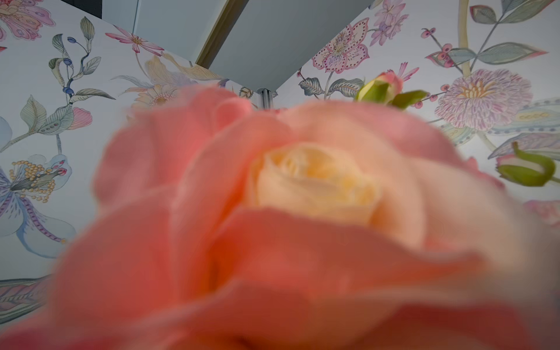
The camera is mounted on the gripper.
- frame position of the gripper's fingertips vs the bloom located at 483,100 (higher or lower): lower
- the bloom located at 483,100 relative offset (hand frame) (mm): 323 right; 40 up; 254 forward
